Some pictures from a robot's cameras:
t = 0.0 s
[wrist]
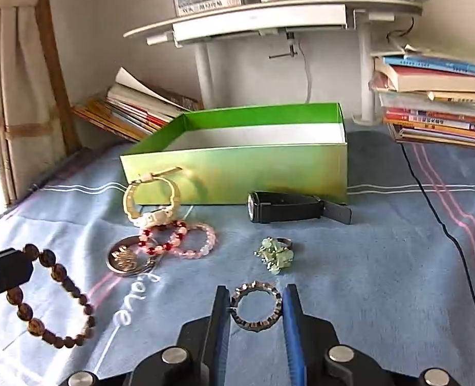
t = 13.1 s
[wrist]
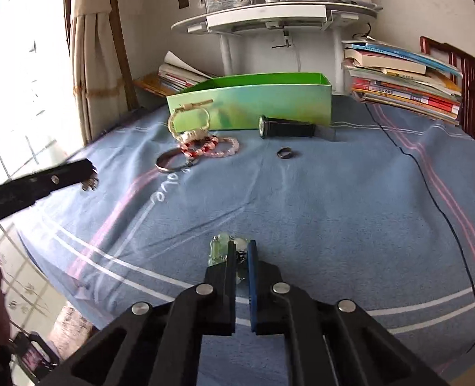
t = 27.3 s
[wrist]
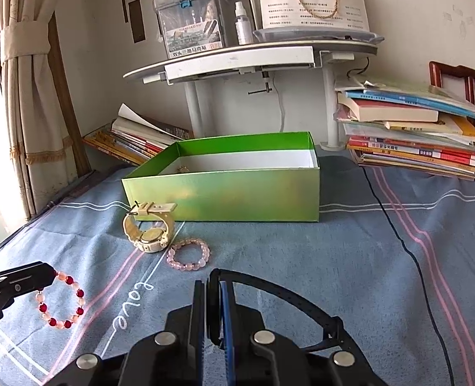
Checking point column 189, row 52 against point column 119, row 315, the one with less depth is point column 119, row 315.
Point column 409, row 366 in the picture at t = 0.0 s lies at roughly 6.2 inches from the camera.
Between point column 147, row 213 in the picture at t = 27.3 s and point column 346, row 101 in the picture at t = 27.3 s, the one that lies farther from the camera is point column 346, row 101 in the picture at t = 27.3 s.
